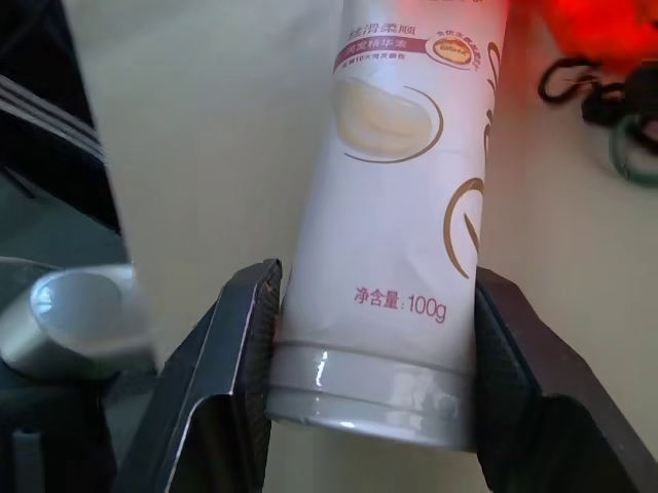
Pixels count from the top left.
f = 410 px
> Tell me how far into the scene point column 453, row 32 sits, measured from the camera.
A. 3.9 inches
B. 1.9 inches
A
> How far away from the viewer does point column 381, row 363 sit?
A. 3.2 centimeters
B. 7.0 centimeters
B
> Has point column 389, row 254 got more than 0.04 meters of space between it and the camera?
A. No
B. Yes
B
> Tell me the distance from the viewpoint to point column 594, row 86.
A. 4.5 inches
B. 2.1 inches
A
